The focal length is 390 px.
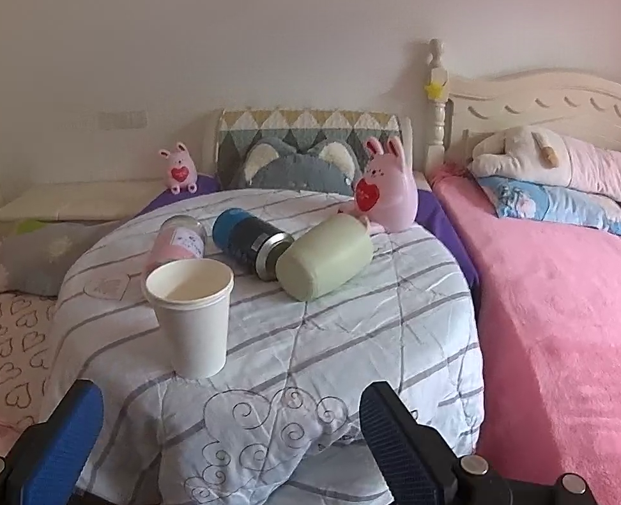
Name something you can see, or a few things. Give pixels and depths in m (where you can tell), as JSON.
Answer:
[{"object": "white paper cup", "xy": [191, 316], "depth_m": 0.293}, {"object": "striped cloth", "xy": [339, 332], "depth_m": 0.399}, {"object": "pink bed", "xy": [620, 357]}, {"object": "pink rabbit toy", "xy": [387, 194], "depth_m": 0.608}]

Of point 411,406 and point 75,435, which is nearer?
point 75,435

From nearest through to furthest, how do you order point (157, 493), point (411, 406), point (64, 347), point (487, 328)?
point (411, 406) < point (64, 347) < point (157, 493) < point (487, 328)

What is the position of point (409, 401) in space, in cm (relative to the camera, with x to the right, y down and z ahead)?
(9.8, 13.6, 34.6)

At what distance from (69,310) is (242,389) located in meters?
0.257

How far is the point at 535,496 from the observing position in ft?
0.231

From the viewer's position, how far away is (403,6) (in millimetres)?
1259

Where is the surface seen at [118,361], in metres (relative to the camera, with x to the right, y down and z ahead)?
(-0.188, 0.108, 0.346)

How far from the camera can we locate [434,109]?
1.381m

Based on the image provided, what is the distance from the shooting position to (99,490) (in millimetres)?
372

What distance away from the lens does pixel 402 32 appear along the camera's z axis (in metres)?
1.312

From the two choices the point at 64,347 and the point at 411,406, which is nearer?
the point at 411,406

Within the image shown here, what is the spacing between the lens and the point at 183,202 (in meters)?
0.739

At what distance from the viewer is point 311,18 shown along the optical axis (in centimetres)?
132.0

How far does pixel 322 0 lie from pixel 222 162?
749 mm

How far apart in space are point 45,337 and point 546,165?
1731 millimetres

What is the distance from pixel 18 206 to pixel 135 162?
2.072ft

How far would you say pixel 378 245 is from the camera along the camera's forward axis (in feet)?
1.929
